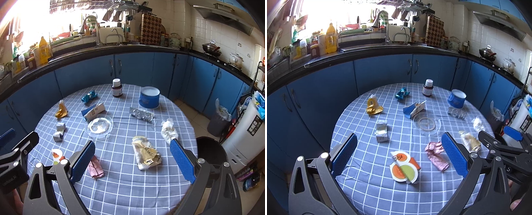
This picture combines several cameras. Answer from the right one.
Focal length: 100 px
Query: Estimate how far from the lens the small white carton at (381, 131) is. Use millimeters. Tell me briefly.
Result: Roughly 265 millimetres.
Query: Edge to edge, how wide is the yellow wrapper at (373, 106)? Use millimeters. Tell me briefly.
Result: 50 millimetres wide.
